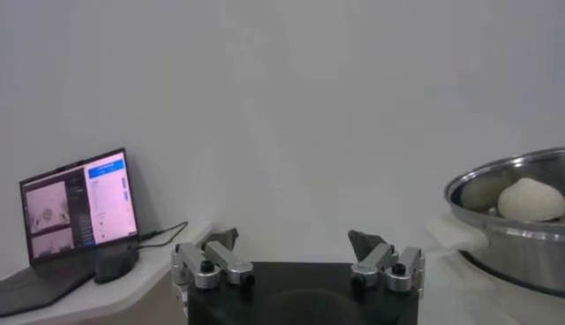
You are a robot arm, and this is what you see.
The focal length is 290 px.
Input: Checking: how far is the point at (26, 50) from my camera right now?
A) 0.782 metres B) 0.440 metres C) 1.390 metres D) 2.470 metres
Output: A
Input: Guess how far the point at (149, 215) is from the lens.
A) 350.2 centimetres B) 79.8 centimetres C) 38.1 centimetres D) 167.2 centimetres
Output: B
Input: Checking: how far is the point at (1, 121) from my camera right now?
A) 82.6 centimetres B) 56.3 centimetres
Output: A
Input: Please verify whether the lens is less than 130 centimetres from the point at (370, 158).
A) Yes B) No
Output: A
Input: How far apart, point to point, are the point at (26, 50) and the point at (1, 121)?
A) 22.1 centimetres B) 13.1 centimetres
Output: A
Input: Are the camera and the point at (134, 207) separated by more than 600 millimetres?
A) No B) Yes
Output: B
